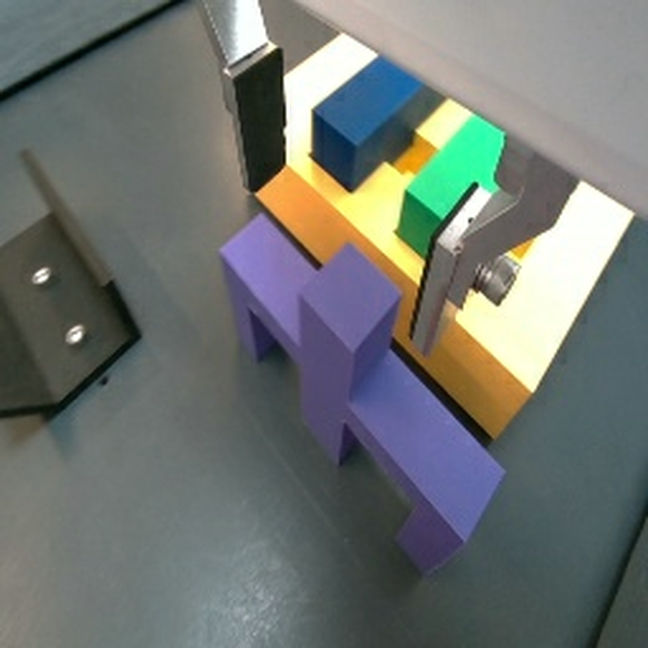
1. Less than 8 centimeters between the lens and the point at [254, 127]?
No.
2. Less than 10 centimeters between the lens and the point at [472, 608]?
No.
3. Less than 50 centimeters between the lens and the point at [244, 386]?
Yes.
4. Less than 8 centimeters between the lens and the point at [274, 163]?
No.
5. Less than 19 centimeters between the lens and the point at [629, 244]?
No.
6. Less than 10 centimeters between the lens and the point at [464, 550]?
No.
